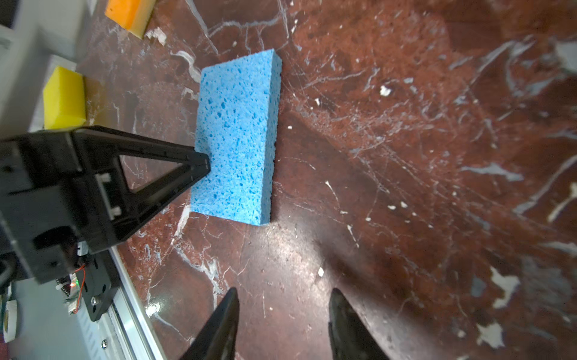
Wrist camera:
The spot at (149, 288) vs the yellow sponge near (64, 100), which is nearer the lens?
the spot at (149, 288)
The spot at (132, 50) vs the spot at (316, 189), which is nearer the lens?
the spot at (316, 189)
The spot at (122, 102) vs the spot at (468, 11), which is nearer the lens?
the spot at (468, 11)
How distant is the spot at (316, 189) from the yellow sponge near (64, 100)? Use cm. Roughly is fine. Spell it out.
forty-one centimetres
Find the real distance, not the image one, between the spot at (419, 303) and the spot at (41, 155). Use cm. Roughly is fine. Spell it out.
twenty centimetres
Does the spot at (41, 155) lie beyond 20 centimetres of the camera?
no
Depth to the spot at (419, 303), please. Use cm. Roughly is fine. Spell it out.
eleven centimetres
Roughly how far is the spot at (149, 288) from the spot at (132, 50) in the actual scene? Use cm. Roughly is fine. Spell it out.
twenty-eight centimetres
